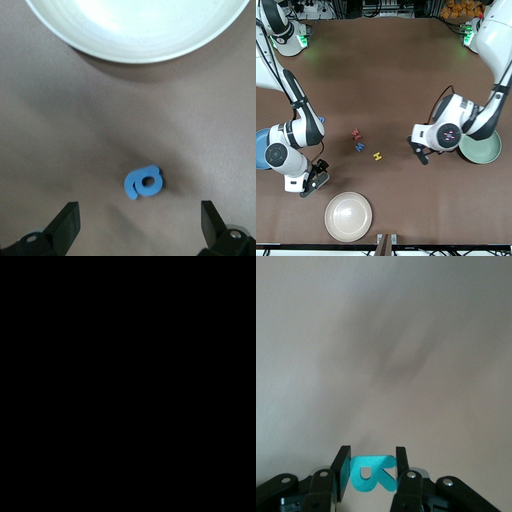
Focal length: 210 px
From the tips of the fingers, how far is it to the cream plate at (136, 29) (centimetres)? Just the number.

14.4

